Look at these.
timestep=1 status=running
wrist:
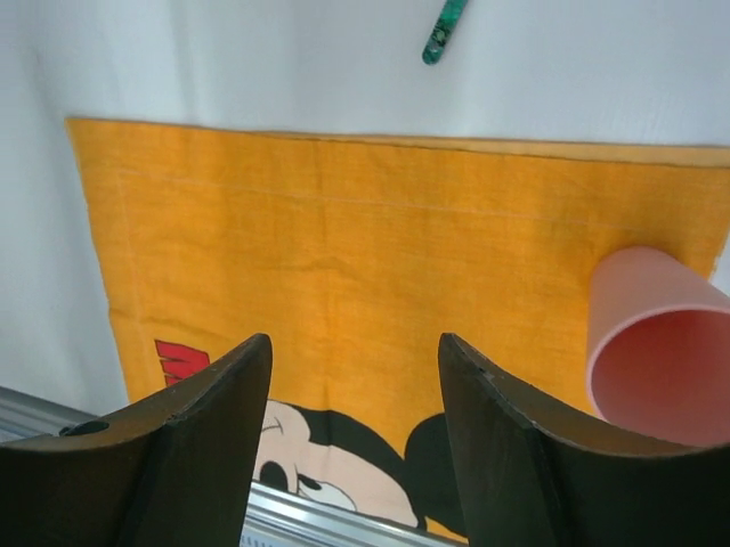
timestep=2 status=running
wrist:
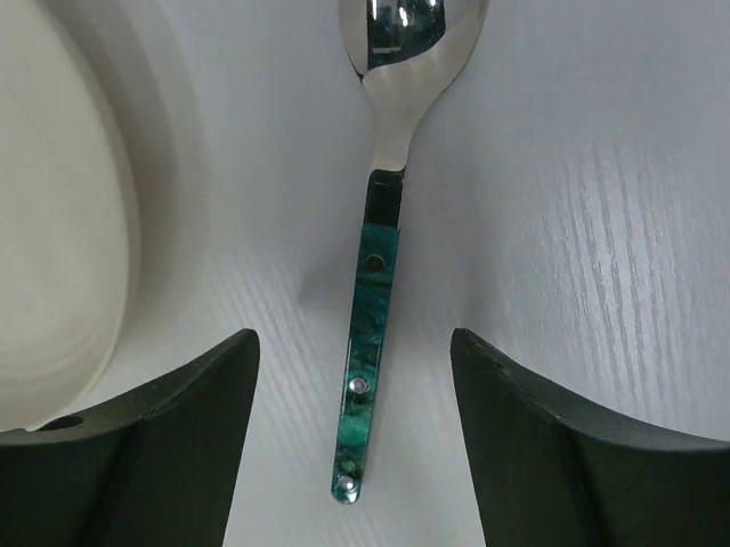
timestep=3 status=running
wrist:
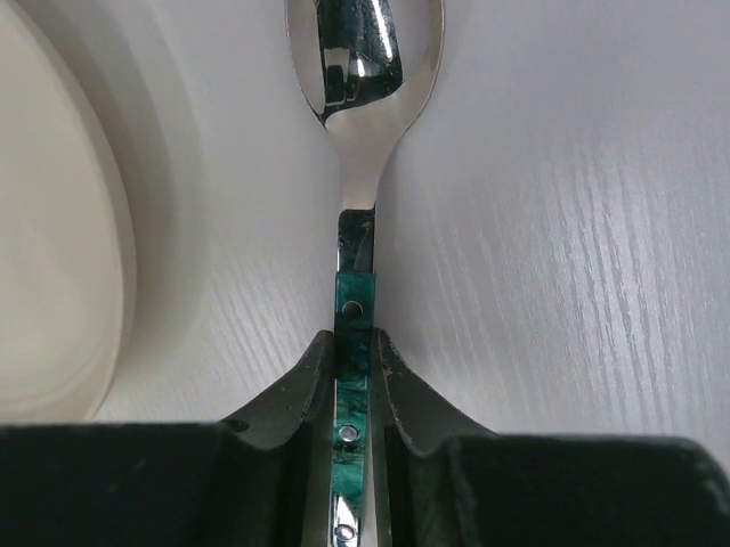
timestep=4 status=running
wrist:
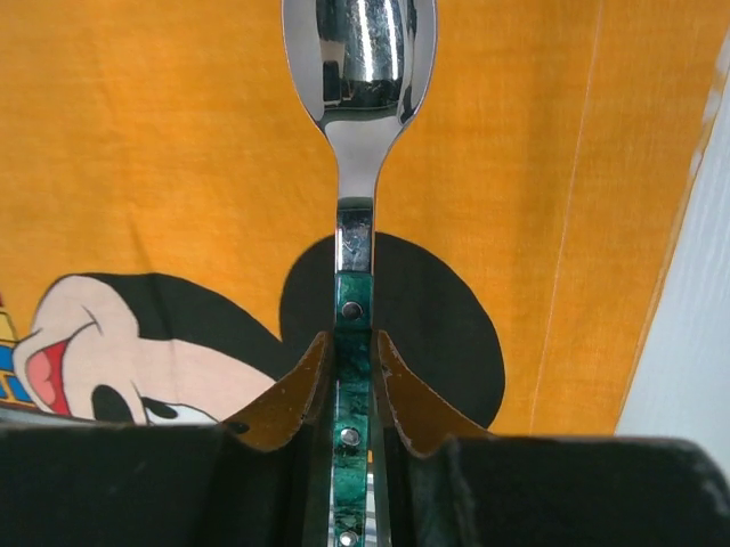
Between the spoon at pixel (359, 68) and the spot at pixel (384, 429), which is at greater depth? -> the spoon at pixel (359, 68)
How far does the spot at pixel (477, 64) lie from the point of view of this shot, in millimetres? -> 192 millimetres
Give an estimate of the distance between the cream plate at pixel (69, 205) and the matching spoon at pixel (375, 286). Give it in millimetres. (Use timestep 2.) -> 121 millimetres
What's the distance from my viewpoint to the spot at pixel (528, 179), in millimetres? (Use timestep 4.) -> 208 millimetres
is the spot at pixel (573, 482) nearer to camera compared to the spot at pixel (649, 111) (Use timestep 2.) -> yes
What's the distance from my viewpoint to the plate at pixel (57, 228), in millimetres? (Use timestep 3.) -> 156 millimetres
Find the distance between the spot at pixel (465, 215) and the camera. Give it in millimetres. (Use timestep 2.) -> 144 millimetres
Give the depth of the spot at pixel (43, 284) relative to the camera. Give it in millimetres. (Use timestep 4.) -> 310 millimetres
